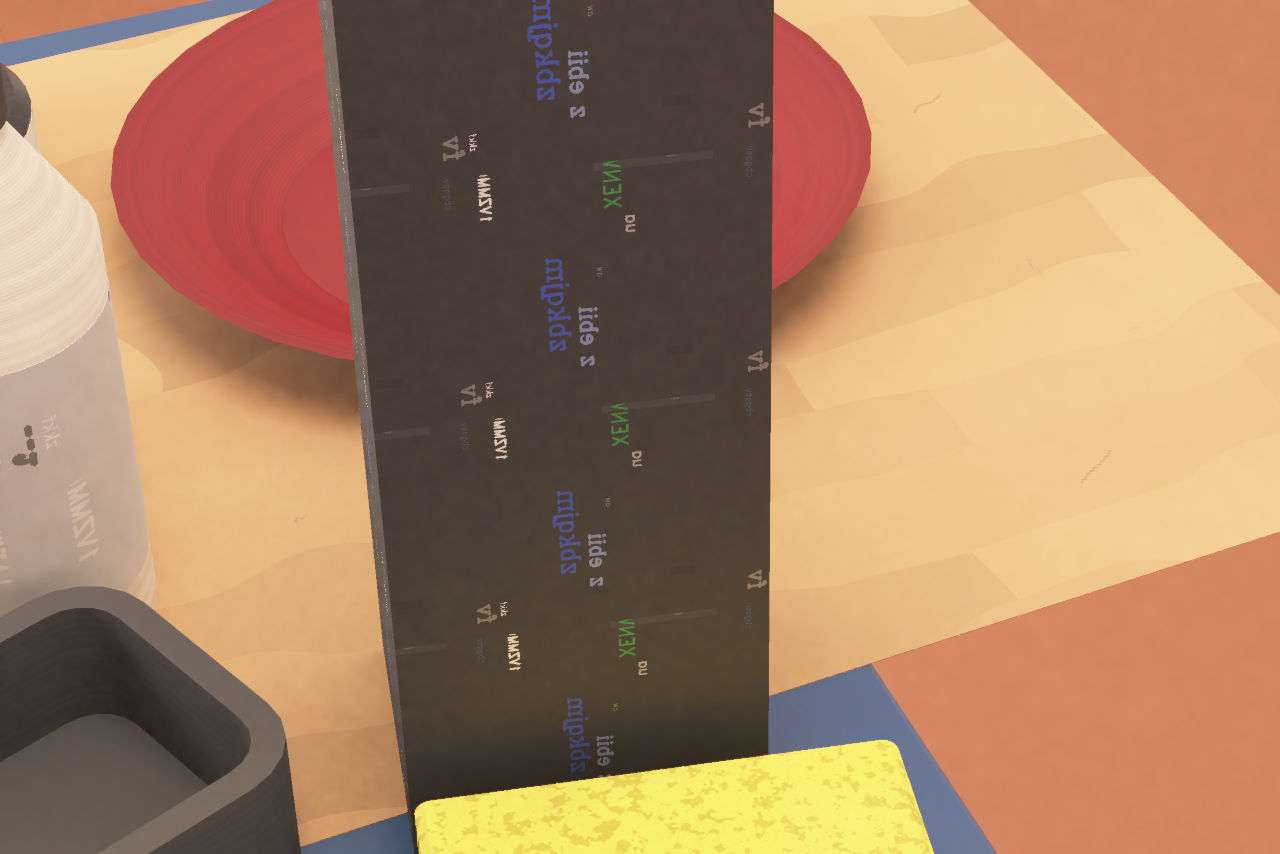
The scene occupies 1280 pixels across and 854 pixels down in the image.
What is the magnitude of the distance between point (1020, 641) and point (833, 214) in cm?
121.6

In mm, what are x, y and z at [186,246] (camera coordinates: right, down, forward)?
(-117, -46, 770)

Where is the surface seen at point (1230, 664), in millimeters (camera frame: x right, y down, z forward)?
(381, 153, 1927)

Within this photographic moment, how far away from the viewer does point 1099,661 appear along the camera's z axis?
1931 millimetres

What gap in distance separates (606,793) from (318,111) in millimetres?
308

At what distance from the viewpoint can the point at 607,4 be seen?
1.648 ft

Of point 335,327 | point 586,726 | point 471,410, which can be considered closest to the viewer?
point 471,410

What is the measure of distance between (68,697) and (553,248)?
18.4 cm

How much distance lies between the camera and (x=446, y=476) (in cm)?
55.8

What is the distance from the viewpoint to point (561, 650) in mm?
590

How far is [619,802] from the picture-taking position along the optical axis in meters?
0.588

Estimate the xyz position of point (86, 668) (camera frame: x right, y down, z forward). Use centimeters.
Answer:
(-12.0, 5.2, 64.6)

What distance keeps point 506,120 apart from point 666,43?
30mm

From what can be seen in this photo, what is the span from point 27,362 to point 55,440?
0.072ft

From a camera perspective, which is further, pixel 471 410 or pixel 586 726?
pixel 586 726

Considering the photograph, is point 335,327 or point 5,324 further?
point 335,327

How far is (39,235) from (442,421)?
0.113 metres

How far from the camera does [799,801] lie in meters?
0.587

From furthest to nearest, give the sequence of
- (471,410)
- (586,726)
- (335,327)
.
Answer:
(335,327) > (586,726) > (471,410)

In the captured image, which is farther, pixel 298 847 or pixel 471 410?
pixel 298 847

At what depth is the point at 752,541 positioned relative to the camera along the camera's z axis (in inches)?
22.86

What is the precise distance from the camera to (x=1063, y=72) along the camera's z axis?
2.500m

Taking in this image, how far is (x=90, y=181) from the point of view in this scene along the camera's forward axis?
32.57 inches
